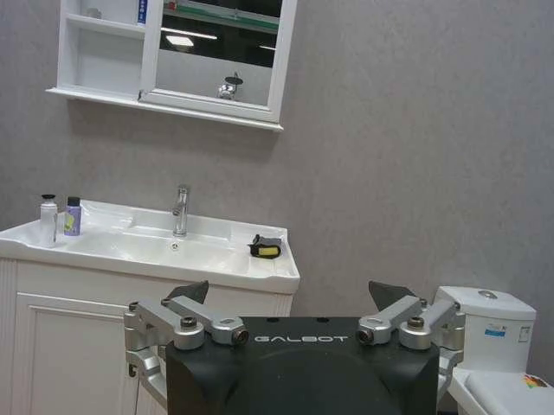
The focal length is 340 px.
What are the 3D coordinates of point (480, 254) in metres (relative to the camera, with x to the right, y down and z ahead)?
(0.888, 0.188, 1.418)

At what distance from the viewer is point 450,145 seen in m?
1.330

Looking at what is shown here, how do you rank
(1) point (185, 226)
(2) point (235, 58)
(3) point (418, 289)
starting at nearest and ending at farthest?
(2) point (235, 58), (1) point (185, 226), (3) point (418, 289)

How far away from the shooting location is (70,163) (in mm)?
1265

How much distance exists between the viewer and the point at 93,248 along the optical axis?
1.077 meters

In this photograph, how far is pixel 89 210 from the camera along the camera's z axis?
1.261m

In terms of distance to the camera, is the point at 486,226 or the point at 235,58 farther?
the point at 486,226

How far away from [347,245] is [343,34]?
809mm

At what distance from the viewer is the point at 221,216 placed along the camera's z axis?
133.3 centimetres

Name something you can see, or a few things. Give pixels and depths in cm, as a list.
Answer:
- shampoo (74, 217): 106.0 cm
- facial cleanser (48, 219): 91.7 cm

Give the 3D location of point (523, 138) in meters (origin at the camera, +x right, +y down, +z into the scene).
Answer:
(1.012, -0.289, 1.340)

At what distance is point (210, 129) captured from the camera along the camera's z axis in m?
1.270

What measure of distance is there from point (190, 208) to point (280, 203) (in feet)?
1.160

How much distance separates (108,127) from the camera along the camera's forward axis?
4.098ft

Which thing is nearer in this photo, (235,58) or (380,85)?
(235,58)

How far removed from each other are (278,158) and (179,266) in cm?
61.1

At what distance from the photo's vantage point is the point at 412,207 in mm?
1367

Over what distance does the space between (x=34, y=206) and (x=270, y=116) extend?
3.147 ft
